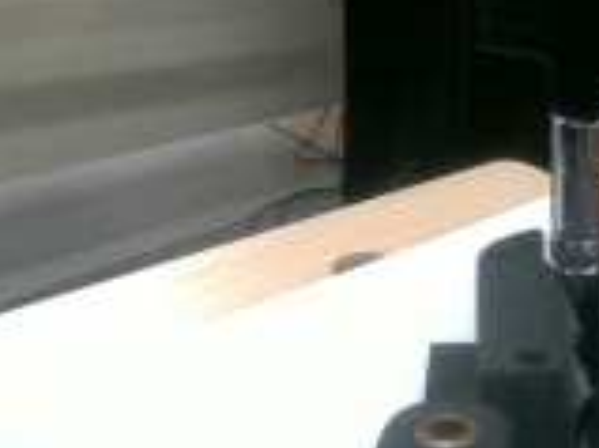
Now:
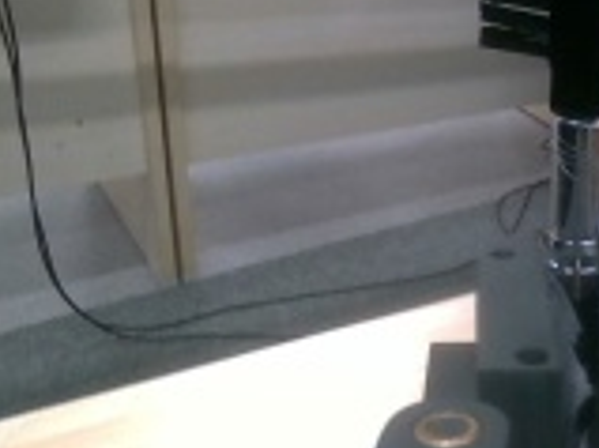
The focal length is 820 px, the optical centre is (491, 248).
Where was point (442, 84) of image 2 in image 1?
[172, 104]
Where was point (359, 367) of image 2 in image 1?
out of view
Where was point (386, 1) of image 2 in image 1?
[96, 22]
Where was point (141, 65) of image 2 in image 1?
out of view
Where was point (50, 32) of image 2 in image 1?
out of view
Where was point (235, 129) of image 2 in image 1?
out of view
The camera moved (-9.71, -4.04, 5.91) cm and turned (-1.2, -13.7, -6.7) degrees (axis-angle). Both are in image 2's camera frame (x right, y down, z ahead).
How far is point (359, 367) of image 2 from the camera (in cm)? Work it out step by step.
Match in image 1: out of view, so can't triangulate
Estimated depth ≈ 42.4 cm
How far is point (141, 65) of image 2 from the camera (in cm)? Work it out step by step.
Match in image 1: out of view, so can't triangulate
Estimated depth ≈ 127.8 cm
